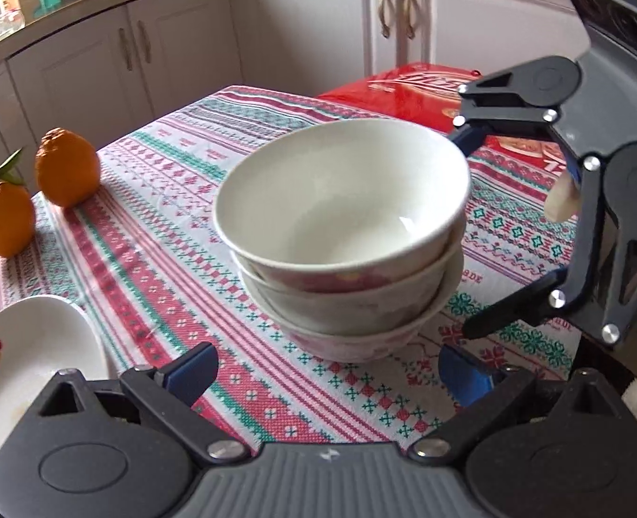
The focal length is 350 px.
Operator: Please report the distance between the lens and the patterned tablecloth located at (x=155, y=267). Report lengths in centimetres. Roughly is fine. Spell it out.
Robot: Twenty-five centimetres
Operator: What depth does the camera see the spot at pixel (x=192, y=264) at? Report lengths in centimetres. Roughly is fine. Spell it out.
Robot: Twenty-five centimetres
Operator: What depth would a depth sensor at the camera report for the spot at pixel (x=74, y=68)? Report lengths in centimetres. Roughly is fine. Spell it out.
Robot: Sixty-eight centimetres
